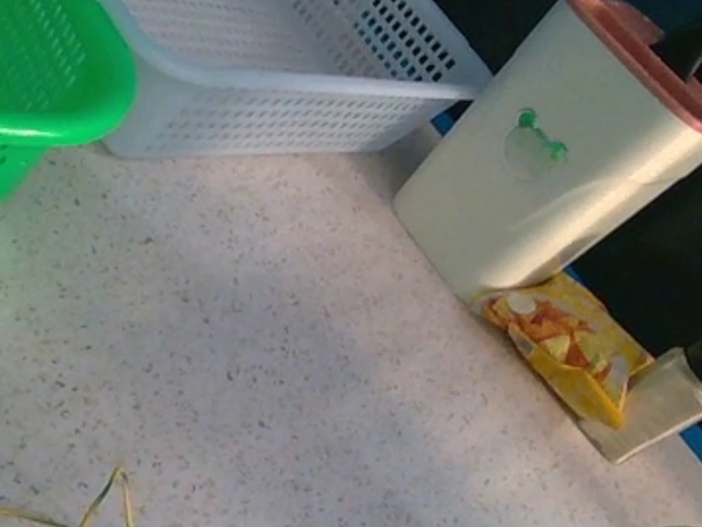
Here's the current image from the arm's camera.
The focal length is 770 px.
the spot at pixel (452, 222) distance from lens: 0.593 m.
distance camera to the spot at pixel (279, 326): 0.465 m.
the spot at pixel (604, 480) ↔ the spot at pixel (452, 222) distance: 0.212 m.
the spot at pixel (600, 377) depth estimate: 0.555 m.
